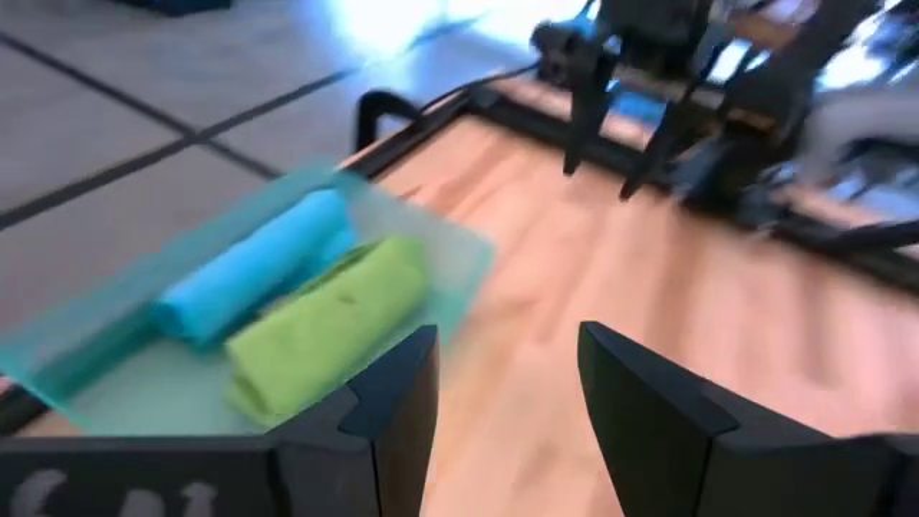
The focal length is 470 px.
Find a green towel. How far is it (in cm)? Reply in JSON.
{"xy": [302, 351], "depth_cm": 28.8}
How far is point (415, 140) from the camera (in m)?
0.58
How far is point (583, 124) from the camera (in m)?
0.35
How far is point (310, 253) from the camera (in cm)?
37.1
